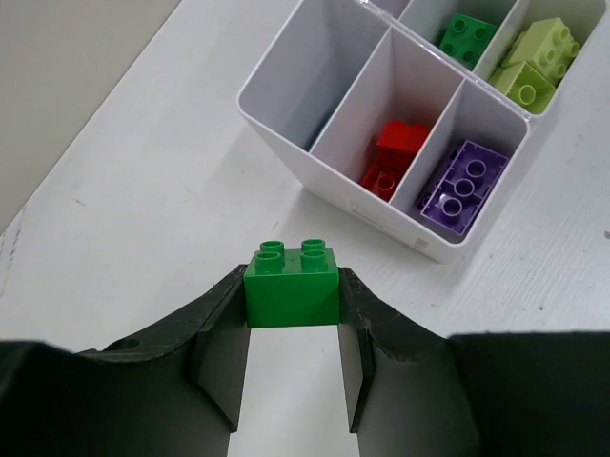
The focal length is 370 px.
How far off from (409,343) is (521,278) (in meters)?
0.24

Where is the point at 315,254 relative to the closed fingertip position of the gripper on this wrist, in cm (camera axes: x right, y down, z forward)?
(0.9, -0.9, -1.2)

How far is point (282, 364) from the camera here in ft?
0.99

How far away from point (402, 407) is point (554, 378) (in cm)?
2.9

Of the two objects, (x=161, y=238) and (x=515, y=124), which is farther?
(x=161, y=238)

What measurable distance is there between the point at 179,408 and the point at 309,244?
86mm

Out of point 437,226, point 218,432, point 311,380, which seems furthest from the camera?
point 311,380

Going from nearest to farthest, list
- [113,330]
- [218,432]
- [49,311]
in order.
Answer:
1. [218,432]
2. [113,330]
3. [49,311]

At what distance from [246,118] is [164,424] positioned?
17.9 centimetres

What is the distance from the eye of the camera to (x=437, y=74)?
0.23 m

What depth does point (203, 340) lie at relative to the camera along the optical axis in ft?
0.27

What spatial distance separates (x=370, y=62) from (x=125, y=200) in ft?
0.94

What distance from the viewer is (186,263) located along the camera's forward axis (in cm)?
34.8

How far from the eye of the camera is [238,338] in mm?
119

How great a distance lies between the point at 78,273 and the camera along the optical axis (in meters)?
0.38

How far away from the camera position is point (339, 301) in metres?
0.12

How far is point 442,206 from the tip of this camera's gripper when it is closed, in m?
0.15

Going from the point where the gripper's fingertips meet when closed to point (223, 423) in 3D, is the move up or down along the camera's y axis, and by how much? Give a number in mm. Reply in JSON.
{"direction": "down", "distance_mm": 34}

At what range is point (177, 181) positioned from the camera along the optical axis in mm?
373

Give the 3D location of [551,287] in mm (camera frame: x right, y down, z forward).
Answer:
(175, 38, 265)

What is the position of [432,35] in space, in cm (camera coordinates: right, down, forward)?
(9.3, -14.8, 27.7)

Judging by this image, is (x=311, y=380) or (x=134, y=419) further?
(x=311, y=380)

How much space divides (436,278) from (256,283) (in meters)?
0.20

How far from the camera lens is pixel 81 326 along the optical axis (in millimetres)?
361

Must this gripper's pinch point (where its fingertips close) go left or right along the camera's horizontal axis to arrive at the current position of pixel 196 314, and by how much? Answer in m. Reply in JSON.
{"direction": "left", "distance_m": 0.022}

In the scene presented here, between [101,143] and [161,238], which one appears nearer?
[161,238]

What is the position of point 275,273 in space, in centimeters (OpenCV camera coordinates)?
(-1.0, 1.3, 12.3)
